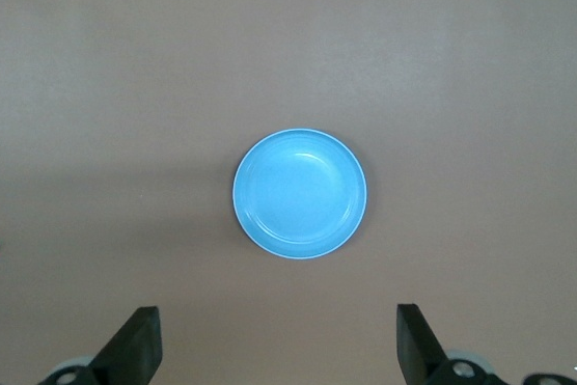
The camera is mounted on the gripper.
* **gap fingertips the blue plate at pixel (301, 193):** 448 mm
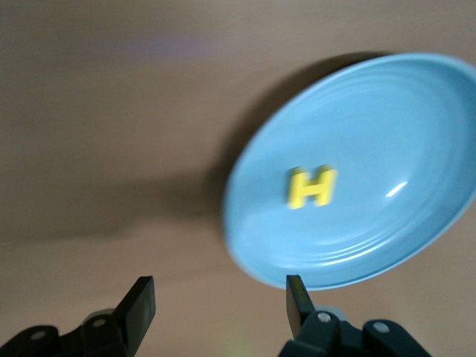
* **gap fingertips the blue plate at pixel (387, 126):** 149 mm
